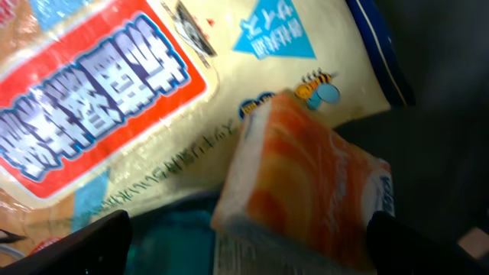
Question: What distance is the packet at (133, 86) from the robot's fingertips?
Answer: 6.8 cm

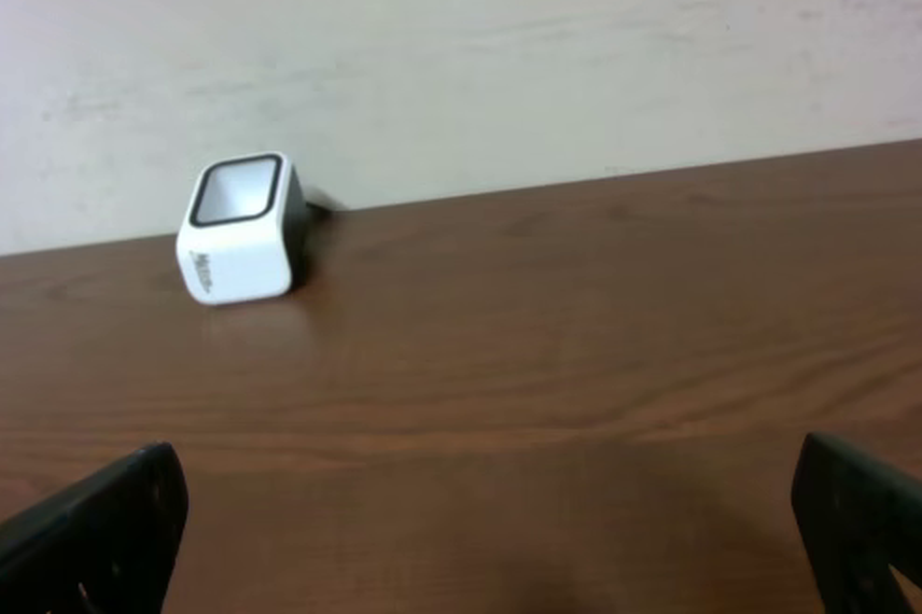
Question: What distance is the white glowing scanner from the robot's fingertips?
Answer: 40.7 cm

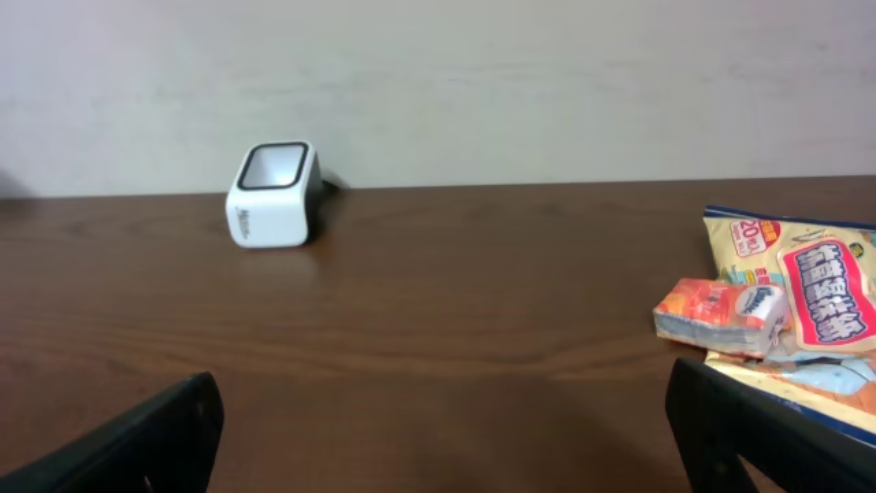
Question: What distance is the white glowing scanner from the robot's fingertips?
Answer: 40.4 cm

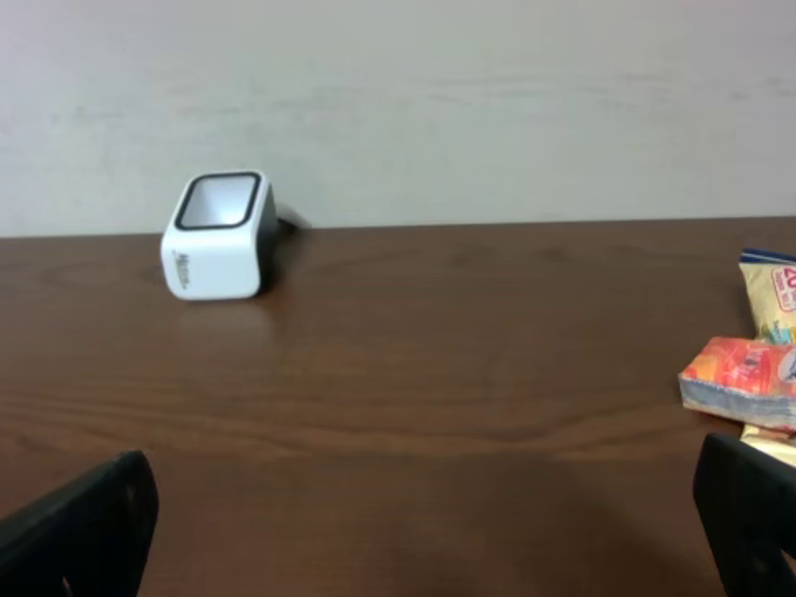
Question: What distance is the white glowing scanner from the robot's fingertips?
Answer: 40.3 cm

